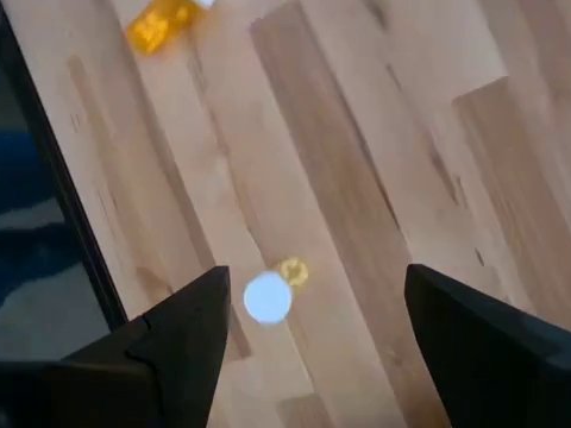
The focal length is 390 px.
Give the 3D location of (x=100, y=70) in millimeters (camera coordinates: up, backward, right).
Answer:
(111, -297, -143)

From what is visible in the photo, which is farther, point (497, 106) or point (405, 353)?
point (405, 353)

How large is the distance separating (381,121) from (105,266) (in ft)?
0.789

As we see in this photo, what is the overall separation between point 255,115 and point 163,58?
0.274 feet

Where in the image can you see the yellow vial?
(270, 295)

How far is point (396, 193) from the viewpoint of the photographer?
0.243 meters

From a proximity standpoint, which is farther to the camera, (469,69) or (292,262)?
(292,262)

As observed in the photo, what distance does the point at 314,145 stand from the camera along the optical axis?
0.838 ft

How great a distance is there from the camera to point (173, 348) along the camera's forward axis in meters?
0.064

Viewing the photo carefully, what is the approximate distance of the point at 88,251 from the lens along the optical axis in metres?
0.318

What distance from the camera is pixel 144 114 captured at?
29.0cm

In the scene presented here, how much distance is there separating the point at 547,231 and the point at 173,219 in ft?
0.810

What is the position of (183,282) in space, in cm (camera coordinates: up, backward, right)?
(-5.2, -29.3, -7.7)

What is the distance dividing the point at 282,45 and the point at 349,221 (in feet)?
0.409

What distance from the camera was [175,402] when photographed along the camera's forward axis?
0.066 m

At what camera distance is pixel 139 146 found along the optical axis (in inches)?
11.54

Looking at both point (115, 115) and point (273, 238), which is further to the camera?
point (115, 115)

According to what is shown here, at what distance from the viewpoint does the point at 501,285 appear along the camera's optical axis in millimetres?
231
